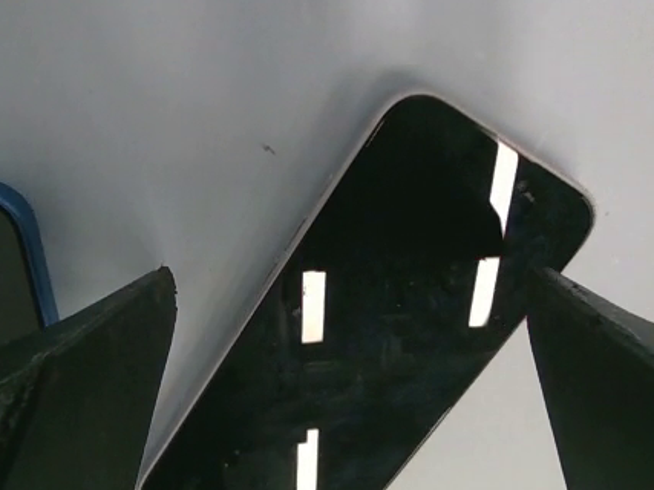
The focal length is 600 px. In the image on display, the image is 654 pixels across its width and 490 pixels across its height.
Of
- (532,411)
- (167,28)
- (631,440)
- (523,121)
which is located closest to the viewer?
(631,440)

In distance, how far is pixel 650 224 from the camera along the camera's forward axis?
173 millimetres

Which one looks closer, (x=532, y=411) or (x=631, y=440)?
(x=631, y=440)

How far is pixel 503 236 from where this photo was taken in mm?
160

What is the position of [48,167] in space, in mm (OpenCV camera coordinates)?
(-64, -18, 139)

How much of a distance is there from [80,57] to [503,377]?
0.149 m

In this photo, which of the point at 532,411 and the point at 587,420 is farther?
the point at 532,411

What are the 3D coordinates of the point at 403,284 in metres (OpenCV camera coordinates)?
(0.021, 0.010, 0.161)

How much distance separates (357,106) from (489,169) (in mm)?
38

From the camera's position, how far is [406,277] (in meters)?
0.160

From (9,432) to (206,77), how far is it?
84mm

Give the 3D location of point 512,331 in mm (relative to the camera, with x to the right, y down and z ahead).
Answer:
(54, 25, 173)

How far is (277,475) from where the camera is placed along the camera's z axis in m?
0.183

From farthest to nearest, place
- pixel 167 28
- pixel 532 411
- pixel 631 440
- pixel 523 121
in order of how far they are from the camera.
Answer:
pixel 532 411 > pixel 523 121 > pixel 167 28 > pixel 631 440

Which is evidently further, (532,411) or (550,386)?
(532,411)

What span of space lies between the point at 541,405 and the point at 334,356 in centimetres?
7.8

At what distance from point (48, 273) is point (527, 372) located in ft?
0.464

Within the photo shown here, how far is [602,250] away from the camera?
0.174 meters

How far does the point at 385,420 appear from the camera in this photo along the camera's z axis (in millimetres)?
179

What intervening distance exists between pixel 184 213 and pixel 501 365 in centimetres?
10.7

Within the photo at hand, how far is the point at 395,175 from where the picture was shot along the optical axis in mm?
149

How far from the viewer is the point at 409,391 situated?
17.6cm

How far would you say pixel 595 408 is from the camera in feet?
0.356
